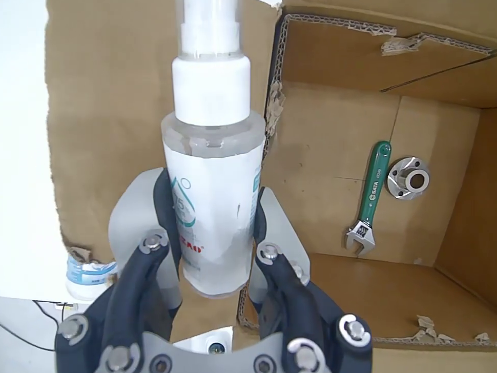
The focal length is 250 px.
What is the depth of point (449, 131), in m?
0.298
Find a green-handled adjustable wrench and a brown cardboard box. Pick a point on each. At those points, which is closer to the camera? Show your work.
Green-handled adjustable wrench: at (359, 233), depth ~ 32.8 cm
Brown cardboard box: at (416, 36), depth ~ 15.7 cm
Comparison: 15.7 < 32.8
Answer: brown cardboard box
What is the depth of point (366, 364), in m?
0.063
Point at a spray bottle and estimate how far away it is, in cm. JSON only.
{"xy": [214, 140], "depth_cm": 8.1}
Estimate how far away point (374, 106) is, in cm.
30.0
